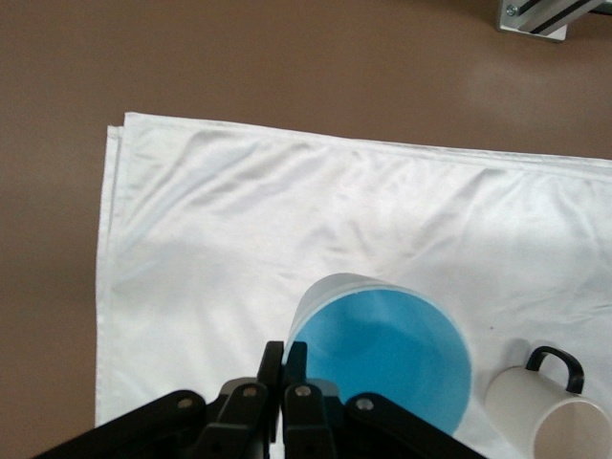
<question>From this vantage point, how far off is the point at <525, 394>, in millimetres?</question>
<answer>Estimated at 392 millimetres.</answer>
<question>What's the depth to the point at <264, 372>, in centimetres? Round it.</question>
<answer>13 centimetres.</answer>
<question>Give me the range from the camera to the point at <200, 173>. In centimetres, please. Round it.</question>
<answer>Looks like 39 centimetres.</answer>
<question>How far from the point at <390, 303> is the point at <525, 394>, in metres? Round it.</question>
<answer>The distance is about 0.29 metres.</answer>
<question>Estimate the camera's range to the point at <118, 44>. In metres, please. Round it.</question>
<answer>About 0.37 metres from the camera.</answer>
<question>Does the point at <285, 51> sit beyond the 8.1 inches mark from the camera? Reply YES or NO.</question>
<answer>YES</answer>
